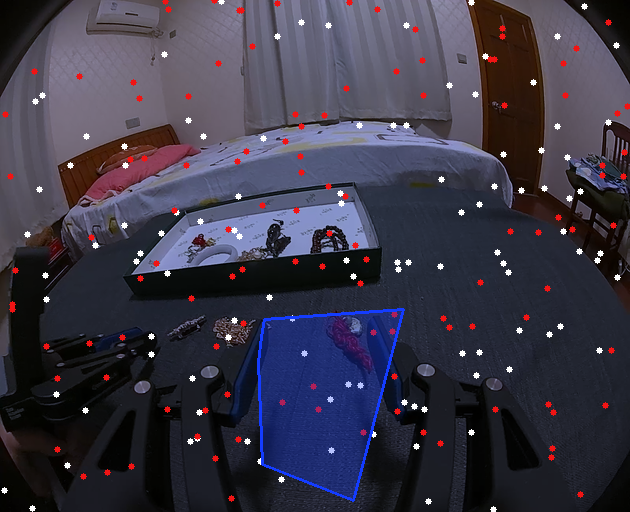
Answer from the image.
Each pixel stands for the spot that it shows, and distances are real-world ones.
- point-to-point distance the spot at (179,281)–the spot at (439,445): 27.8 cm
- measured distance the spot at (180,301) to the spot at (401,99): 193.9 cm
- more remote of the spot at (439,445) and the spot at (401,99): the spot at (401,99)
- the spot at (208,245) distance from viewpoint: 34.3 cm
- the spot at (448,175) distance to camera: 50.3 cm
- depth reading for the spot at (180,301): 24.6 cm
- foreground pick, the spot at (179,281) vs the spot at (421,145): the spot at (179,281)
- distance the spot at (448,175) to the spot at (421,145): 10.0 cm
